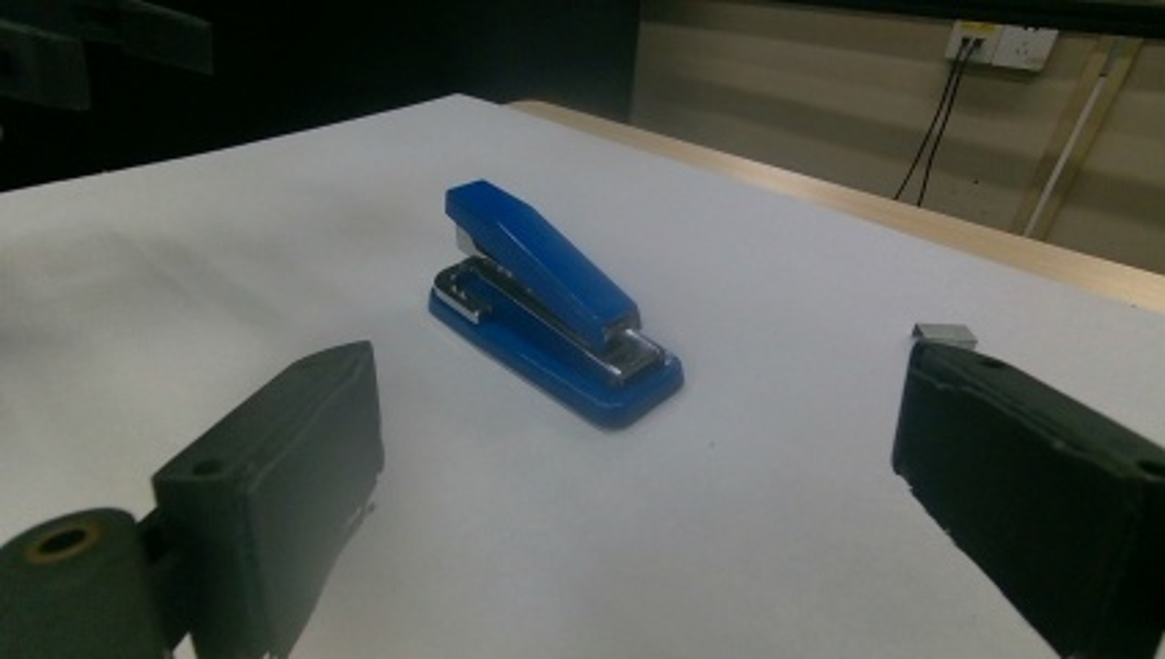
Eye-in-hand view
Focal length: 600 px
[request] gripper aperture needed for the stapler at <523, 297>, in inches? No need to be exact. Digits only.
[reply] 2
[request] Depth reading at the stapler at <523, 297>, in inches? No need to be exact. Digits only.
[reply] 11
